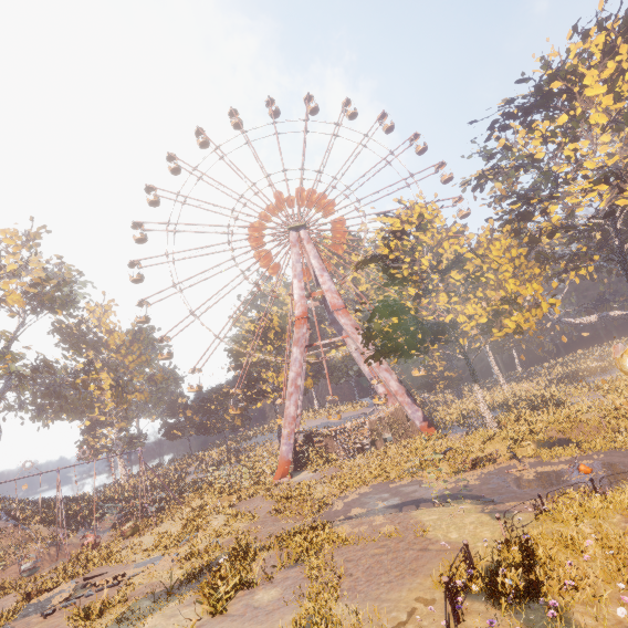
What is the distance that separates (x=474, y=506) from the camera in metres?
15.9

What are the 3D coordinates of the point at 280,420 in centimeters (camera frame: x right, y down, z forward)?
(-374, 1175, 3879)

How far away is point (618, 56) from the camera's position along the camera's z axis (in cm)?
2902

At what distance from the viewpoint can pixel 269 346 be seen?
5037cm

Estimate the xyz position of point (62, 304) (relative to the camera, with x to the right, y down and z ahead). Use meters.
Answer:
(-30.55, -1.13, 42.26)

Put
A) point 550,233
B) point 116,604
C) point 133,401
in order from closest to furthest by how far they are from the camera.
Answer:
1. point 116,604
2. point 550,233
3. point 133,401

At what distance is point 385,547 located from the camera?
1307 centimetres

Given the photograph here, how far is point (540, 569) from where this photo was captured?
9422 millimetres

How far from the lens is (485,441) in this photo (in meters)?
23.8

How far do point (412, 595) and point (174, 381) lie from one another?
62.3 meters

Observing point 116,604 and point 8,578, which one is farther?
point 8,578

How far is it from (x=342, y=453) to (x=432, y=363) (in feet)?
90.6

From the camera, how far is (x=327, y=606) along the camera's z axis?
10191 mm

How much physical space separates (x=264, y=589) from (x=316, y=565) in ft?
6.39

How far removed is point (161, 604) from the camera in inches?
503

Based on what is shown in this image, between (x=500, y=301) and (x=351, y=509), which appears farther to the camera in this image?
(x=500, y=301)

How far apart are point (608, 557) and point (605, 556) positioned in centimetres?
16

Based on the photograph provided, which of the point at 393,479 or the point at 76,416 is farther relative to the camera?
the point at 76,416

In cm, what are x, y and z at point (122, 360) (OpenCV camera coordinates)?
(-3233, 792, 5879)

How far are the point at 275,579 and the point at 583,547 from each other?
31.6 feet

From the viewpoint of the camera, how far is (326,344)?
70224 millimetres

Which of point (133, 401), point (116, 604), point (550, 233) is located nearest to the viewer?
point (116, 604)

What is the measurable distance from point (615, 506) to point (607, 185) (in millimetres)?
25263
